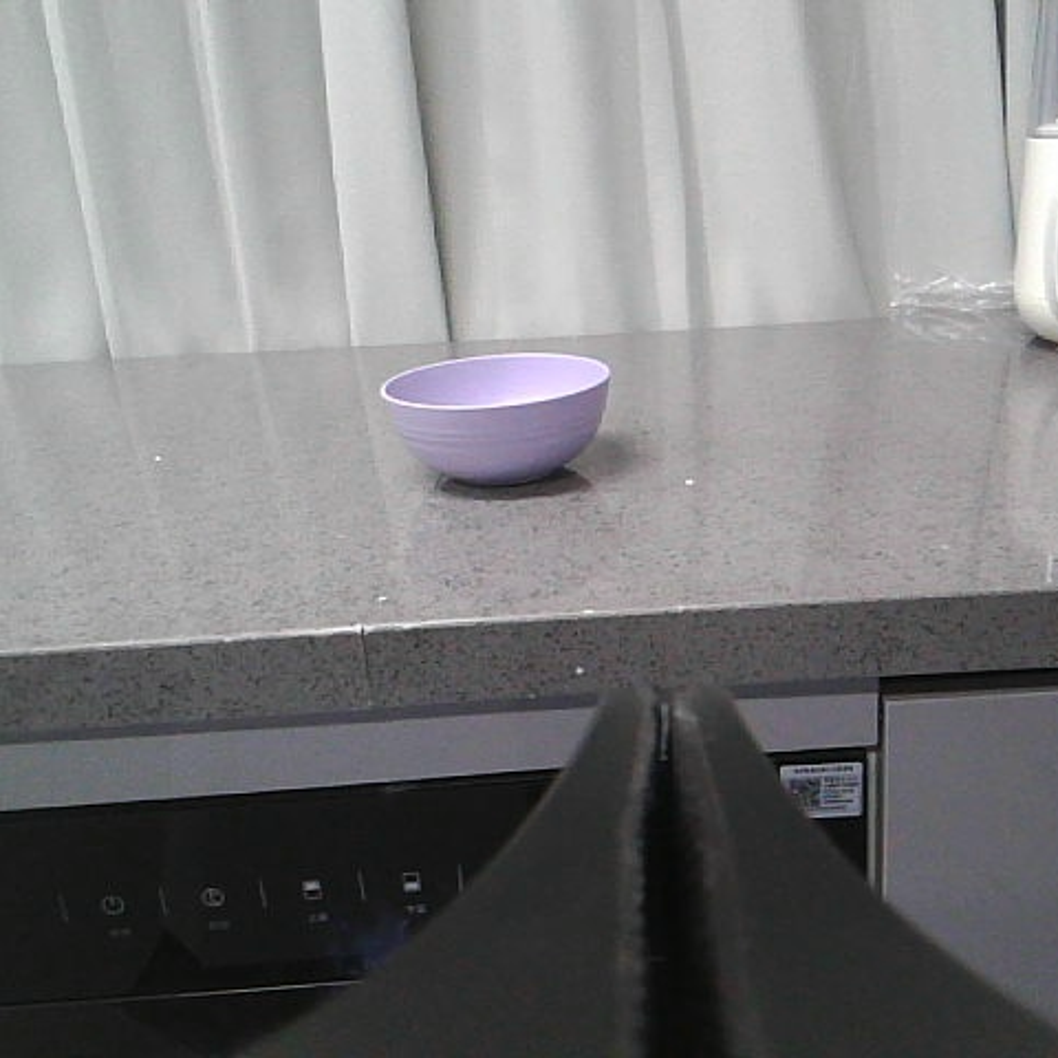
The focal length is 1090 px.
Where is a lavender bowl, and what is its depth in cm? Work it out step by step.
Pixel: (488, 419)
Opposite edges: (393, 418), (600, 418)
Apparent size = 600 − 393 = 207 px
Real size ≈ 11.5 cm
Depth = focal length × real size ÷ apparent size = 1090 × 11.5 ÷ 207 = 60.6 cm
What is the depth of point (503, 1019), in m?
0.061
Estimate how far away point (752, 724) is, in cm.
50.7
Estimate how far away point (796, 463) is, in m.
0.646
